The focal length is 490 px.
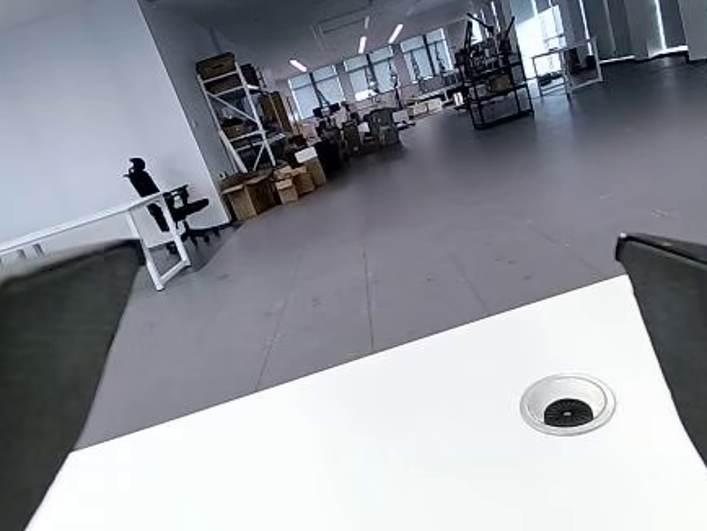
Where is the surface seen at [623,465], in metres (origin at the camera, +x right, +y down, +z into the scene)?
(0.160, 0.119, 0.281)

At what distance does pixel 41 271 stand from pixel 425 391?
38.9cm

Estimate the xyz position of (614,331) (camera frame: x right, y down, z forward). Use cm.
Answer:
(22.7, 5.8, 40.7)

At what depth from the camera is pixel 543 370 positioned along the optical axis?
0.397m

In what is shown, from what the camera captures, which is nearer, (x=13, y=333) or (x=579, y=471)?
(x=13, y=333)

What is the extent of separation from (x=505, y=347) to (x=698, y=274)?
0.399 m

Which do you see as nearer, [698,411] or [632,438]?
[698,411]

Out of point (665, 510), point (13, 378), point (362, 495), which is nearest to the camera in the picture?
point (13, 378)

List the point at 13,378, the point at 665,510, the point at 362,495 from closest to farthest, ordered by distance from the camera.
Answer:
the point at 13,378 → the point at 665,510 → the point at 362,495

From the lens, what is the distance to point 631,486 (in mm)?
266

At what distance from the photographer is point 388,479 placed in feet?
1.143

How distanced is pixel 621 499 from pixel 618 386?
4.14 inches

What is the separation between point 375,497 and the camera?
1.106 feet

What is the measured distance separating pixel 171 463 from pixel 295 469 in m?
0.140

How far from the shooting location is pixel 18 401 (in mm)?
69

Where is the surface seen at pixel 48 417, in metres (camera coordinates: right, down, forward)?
(-0.042, 0.021, 0.075)

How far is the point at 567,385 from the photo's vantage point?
1.203 feet

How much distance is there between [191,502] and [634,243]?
40.9cm

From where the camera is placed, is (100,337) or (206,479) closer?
(100,337)

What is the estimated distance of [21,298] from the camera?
0.070 metres

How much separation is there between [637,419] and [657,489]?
0.201ft

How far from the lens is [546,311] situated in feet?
1.586

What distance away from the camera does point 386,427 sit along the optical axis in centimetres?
40.4
